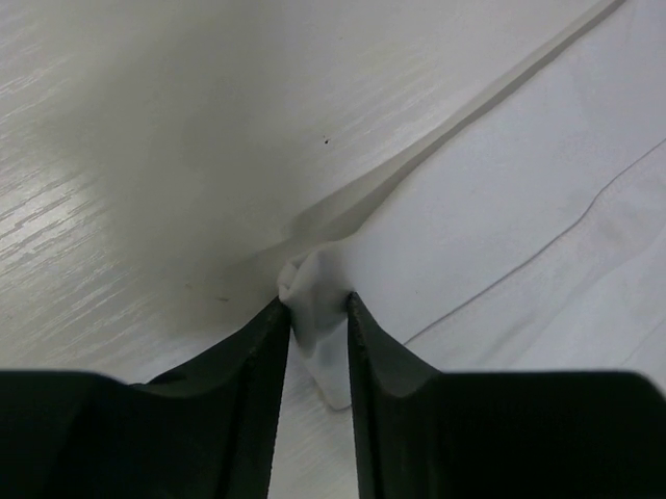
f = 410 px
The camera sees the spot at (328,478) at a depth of 18.8 cm.
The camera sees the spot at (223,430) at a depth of 6.3 cm.
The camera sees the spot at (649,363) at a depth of 25.6 cm.
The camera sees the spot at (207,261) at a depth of 13.5 cm.
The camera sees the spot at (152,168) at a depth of 12.0 cm.
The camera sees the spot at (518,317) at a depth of 19.6 cm.
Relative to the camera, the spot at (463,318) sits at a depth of 18.4 cm.
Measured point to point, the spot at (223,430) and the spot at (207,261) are 8.0 cm apart.
